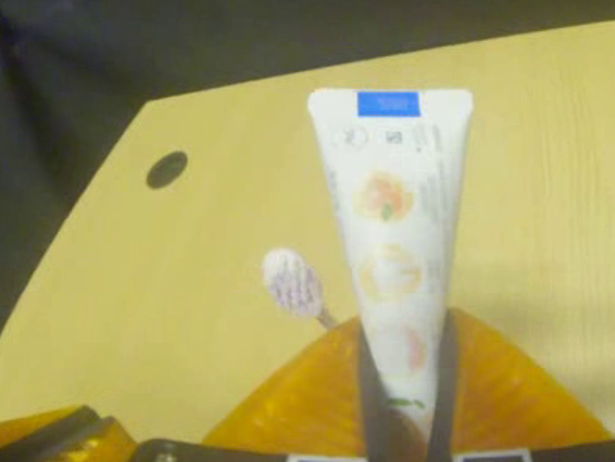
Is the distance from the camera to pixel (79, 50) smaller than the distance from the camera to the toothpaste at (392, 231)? no
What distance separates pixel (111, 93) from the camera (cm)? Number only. 82.5
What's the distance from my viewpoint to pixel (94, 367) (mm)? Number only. 409
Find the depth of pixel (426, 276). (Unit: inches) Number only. 4.7
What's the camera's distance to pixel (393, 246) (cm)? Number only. 11.8
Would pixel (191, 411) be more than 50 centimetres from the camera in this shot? no
